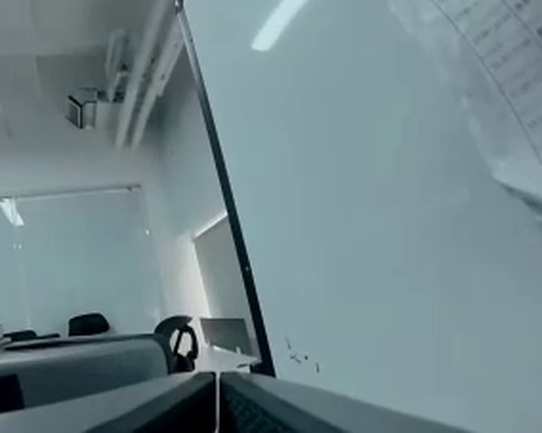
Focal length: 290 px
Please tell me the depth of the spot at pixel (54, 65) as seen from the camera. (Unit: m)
approx. 2.225m

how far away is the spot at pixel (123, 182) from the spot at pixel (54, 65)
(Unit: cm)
approx. 146.9cm

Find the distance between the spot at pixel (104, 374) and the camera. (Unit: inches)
approx. 3.6in

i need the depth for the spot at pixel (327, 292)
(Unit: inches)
approx. 9.3in

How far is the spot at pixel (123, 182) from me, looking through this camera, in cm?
approx. 241.1cm

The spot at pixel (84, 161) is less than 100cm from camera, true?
nope

